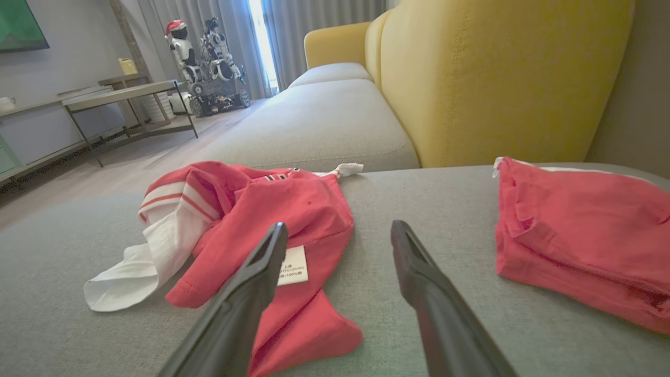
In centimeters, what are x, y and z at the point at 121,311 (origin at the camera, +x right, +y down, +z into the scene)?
(-18.0, 8.6, 21.1)

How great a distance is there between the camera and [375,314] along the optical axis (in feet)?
0.593

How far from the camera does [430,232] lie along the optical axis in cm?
24.5

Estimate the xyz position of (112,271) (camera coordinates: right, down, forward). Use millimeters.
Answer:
(-204, 57, 230)

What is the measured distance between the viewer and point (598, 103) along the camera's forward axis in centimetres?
43.2

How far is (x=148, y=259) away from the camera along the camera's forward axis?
0.240 meters

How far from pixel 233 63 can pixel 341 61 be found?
4.566ft

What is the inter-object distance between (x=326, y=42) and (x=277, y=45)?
1101mm

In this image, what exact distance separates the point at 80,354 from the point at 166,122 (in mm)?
3371

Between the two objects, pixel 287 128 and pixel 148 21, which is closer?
pixel 287 128

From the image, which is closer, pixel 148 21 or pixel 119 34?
pixel 119 34

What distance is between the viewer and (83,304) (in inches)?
8.80

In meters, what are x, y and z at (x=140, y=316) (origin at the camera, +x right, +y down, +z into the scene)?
(-0.158, 0.087, 0.204)

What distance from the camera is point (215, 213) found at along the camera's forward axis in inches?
10.03

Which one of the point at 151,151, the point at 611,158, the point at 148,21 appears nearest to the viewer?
the point at 611,158

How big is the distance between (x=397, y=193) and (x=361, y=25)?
8.818 ft

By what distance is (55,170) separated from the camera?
1975 millimetres

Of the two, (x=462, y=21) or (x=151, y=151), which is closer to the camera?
(x=462, y=21)

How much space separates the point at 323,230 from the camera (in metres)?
0.207

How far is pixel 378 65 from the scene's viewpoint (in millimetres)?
1449

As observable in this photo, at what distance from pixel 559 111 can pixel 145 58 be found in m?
3.928

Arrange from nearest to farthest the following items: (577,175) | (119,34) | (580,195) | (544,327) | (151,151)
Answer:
(544,327) → (580,195) → (577,175) → (151,151) → (119,34)

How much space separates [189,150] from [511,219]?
85.75 inches
